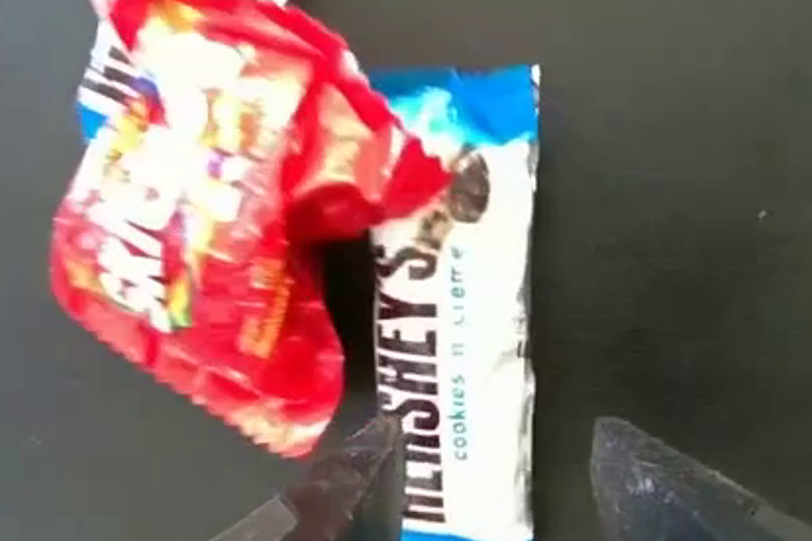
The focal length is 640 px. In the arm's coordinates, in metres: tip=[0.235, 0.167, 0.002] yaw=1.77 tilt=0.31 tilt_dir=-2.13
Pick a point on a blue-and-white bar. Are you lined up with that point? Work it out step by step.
Blue-and-white bar: at (463, 318)
Where the gripper would land: (511, 441)
Error right in the image ≈ -0.009 m
Error up in the image ≈ 0.022 m
Image right, in the arm's axes = (cos(yaw), sin(yaw)) = (cos(1.77), sin(1.77)) = (-0.198, 0.980)
Image up, in the arm's axes = (-sin(yaw), cos(yaw)) = (-0.980, -0.198)
Move = error right * image right + error up * image up = -0.009 * (-0.198, 0.980) + 0.022 * (-0.980, -0.198) = (-0.020, -0.013) m
New position = tip + move = (0.235, 0.167) + (-0.020, -0.013) = (0.215, 0.154) m
Distance to move = sqrt((-0.020)^2 + (-0.013)^2) = 0.024 m
Lined up (within 0.02 m)? 0.024 >= 0.02, so no
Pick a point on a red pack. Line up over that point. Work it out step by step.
Red pack: at (199, 238)
Where the gripper would land: (511, 441)
Error right in the image ≈ -0.050 m
Error up in the image ≈ 0.037 m
Image right, in the arm's axes = (cos(yaw), sin(yaw)) = (cos(1.77), sin(1.77)) = (-0.198, 0.980)
Image up, in the arm's axes = (-sin(yaw), cos(yaw)) = (-0.980, -0.198)
Move = error right * image right + error up * image up = -0.050 * (-0.198, 0.980) + 0.037 * (-0.980, -0.198) = (-0.026, -0.056) m
New position = tip + move = (0.235, 0.167) + (-0.026, -0.056) = (0.209, 0.111) m
Distance to move = sqrt((-0.026)^2 + (-0.056)^2) = 0.062 m
Already lined up (within 0.02 m)? 0.062 >= 0.02, so no
